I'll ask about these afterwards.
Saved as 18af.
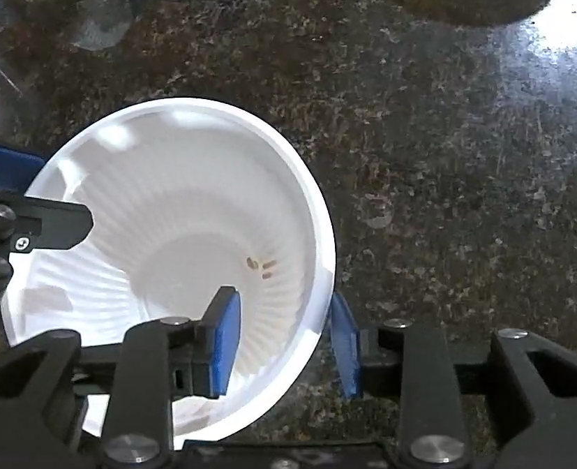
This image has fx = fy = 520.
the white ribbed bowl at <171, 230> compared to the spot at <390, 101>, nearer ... the white ribbed bowl at <171, 230>
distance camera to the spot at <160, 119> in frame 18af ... 18 centimetres
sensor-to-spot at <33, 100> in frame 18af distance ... 30 centimetres
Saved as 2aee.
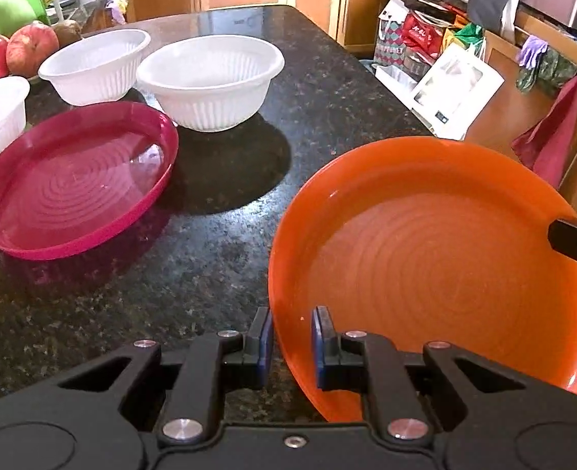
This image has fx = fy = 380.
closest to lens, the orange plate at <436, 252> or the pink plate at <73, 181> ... the orange plate
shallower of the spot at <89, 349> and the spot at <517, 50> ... the spot at <89, 349>
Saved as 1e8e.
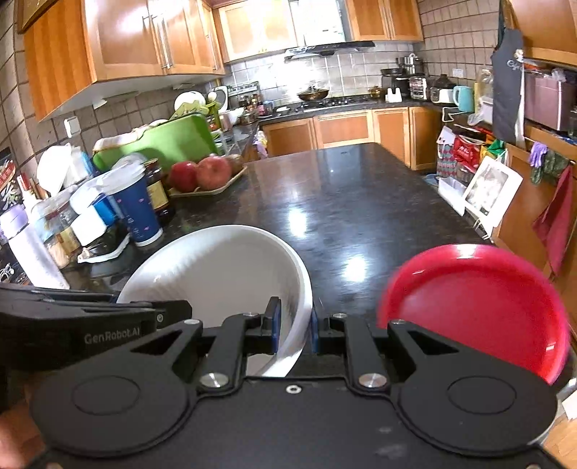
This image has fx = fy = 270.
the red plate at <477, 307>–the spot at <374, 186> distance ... 33 centimetres
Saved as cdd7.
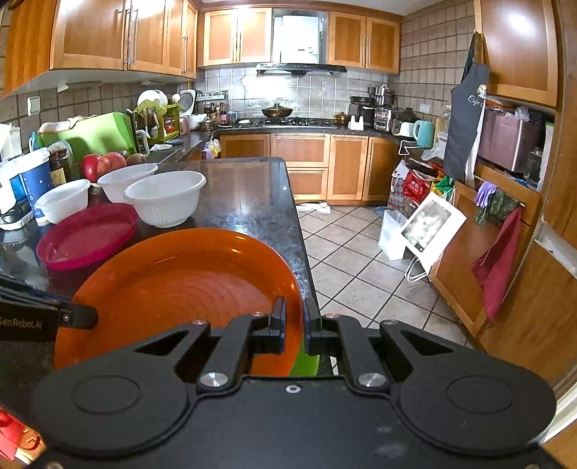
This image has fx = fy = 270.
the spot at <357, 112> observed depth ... 275 centimetres
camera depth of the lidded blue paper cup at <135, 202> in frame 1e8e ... 43 centimetres
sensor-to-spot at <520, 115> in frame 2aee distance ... 131 centimetres
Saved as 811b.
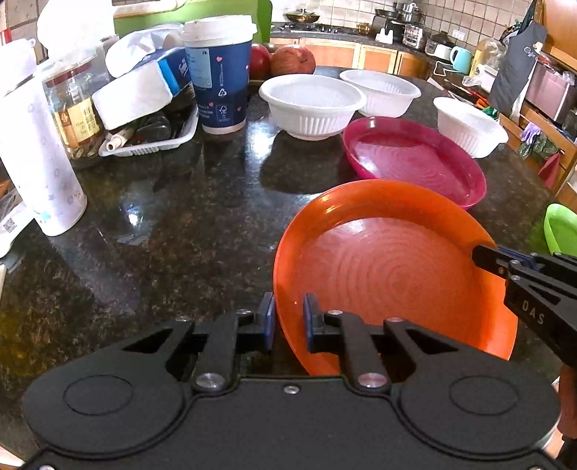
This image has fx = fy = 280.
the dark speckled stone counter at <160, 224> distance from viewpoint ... 23 centimetres
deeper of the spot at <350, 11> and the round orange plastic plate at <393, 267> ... the spot at <350, 11>
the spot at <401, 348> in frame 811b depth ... 7 centimetres
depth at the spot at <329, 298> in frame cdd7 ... 170 centimetres
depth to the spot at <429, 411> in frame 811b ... 4 centimetres
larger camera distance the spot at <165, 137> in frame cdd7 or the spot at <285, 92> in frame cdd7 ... the spot at <285, 92> in frame cdd7
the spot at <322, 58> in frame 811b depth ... 222 centimetres
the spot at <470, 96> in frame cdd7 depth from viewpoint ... 107 centimetres
